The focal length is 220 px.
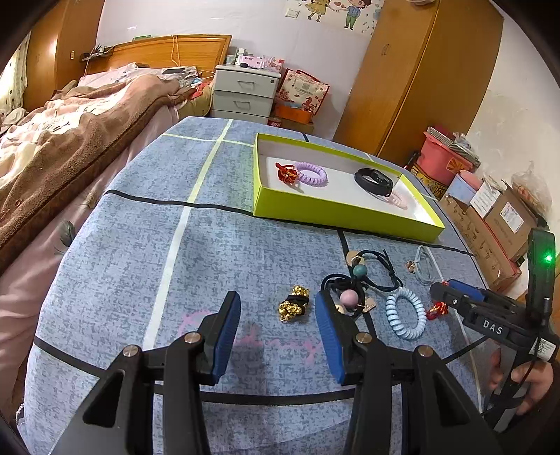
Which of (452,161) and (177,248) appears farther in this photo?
(452,161)

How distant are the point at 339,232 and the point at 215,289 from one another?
139mm

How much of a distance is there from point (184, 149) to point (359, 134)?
4.295 ft

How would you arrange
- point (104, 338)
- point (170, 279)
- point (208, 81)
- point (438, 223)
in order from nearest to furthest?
point (104, 338) → point (170, 279) → point (438, 223) → point (208, 81)

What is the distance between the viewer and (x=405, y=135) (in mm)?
914

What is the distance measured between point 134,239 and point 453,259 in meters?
0.411

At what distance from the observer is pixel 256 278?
0.526 ft

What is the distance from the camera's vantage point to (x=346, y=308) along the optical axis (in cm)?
15.9

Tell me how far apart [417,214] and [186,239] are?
0.343 metres

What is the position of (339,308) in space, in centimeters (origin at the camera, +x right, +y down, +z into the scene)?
(4.6, 5.0, 15.0)

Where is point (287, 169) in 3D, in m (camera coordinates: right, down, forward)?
(0.013, -0.086, 0.250)

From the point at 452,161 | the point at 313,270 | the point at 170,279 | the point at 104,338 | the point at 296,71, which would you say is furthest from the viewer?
the point at 296,71

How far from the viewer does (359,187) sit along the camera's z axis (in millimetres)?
306

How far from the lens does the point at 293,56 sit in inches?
47.55

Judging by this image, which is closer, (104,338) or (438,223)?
(104,338)

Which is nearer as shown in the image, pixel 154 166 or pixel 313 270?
pixel 313 270

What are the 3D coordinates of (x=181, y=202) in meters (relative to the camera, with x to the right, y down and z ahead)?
(-0.092, -0.037, 0.192)

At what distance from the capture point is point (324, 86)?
4.187 feet

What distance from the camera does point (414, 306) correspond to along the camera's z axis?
17.6cm

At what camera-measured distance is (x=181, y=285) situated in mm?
138

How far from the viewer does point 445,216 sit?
1.167 feet

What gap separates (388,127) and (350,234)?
105.1cm

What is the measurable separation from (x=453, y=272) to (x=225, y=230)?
0.311 meters
